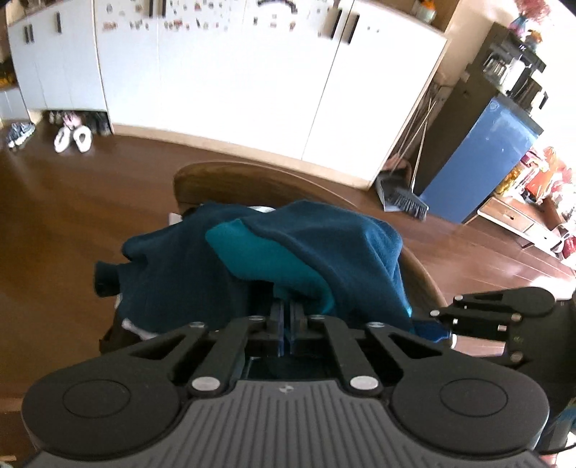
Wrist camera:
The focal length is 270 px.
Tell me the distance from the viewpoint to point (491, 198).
130.9 cm

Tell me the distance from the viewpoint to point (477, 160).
111.6 cm

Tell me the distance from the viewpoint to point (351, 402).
5.2 cm

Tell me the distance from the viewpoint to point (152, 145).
138.8 cm

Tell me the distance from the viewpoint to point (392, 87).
95.0 cm

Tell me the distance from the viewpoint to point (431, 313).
18.4 cm

